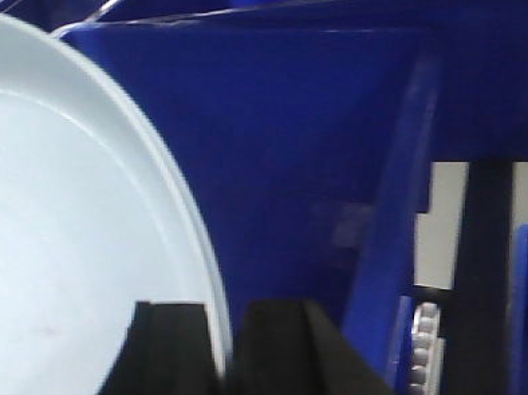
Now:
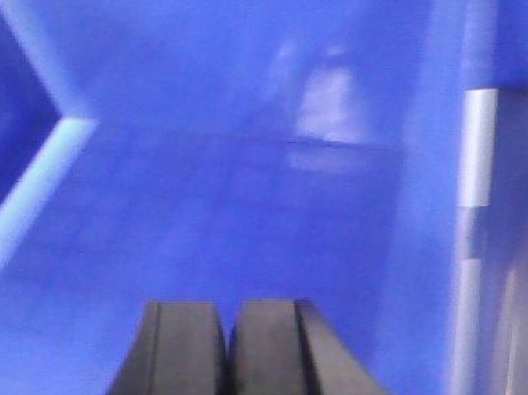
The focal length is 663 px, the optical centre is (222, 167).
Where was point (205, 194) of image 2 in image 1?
[247, 235]
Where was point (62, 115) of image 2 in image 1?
hidden
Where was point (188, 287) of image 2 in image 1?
[232, 299]
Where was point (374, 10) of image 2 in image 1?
[374, 95]
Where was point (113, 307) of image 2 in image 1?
hidden
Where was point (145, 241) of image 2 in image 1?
hidden
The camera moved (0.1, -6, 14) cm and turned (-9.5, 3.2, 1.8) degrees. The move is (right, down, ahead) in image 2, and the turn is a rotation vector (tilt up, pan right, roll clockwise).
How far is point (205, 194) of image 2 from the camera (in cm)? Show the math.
In image 1: (247, 235)
Lens distortion: small
With the camera's turn undone = (247, 235) rotated by (9.5, -3.2, -1.8) degrees = (210, 125)
Shift in y = 125 - 194 = -69 px
Pixels from centre = 125 - 167 = -42 px
Depth = (focal length * move down - pixels from centre * move ahead) / shift = (663 * (-6) - (-42) * 14) / (-69) = (-3978 - (-588)) / (-69) = -3390 / (-69) = 49.1 cm
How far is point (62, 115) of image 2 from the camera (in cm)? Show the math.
In image 1: hidden, so can't triangulate
Depth by eye ≈ 56.0 cm
